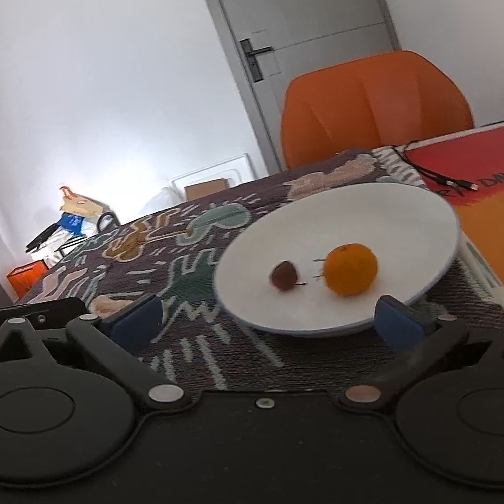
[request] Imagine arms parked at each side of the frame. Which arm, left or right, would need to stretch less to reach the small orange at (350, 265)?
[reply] Right
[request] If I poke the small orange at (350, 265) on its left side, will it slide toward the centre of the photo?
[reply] No
